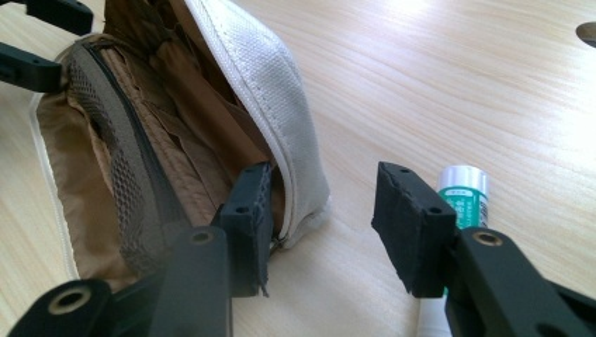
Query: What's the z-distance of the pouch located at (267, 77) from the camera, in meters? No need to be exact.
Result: 0.09 m
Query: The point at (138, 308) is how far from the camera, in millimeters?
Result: 58 mm
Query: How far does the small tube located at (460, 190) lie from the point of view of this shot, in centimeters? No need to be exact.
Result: 15 cm
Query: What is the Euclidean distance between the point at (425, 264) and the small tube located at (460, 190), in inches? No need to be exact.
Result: 4 in
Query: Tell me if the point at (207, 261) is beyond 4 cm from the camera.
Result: Yes
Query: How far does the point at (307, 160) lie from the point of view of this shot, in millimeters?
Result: 112 mm
